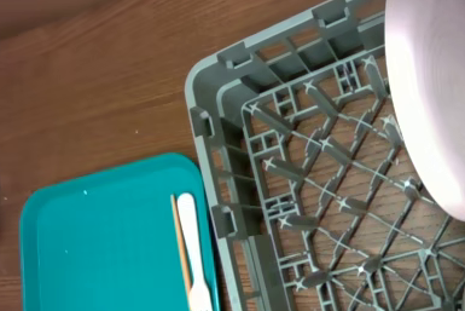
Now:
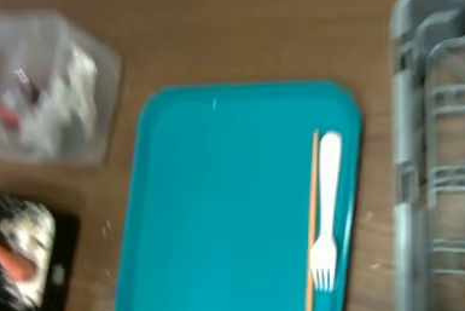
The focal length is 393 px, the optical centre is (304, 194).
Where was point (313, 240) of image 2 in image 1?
[189, 288]
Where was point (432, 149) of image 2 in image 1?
[259, 187]
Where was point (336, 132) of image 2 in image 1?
[187, 192]
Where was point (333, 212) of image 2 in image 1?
[200, 258]
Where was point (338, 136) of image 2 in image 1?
[190, 194]
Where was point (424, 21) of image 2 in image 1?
[218, 91]
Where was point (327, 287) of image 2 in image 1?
out of view
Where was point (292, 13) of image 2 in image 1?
[135, 102]
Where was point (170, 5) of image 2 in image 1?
[32, 115]
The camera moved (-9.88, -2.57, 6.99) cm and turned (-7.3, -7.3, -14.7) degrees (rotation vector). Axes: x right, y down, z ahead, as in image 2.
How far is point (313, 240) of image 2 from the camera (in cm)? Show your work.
Match in image 1: (189, 288)
Lens distortion: small
Without the rotation = (189, 288) rotated by (7.3, 7.3, 14.7) degrees = (230, 211)
Shift in x = 230 - 313 = -83 px
Pixels from centre = 230 - 304 = -74 px
Depth = (focal length · move right - pixels from centre · move ahead) / shift = (393 · (-9.88) - (-74) · 6.99) / (-83) = (-3882.84 - (-517.26)) / (-83) = -3365.58 / (-83) = 40.5 cm
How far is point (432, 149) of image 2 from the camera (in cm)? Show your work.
Match in image 1: (259, 187)
Lens distortion: small
Without the rotation = (259, 187) rotated by (7.3, 7.3, 14.7) degrees = (318, 132)
Shift in x = 318 - 432 = -114 px
Pixels from centre = 318 - 304 = 14 px
Depth = (focal length · move right - pixels from centre · move ahead) / shift = (393 · (-9.88) - 14 · 6.99) / (-114) = (-3882.84 - 97.86) / (-114) = -3980.7 / (-114) = 34.9 cm
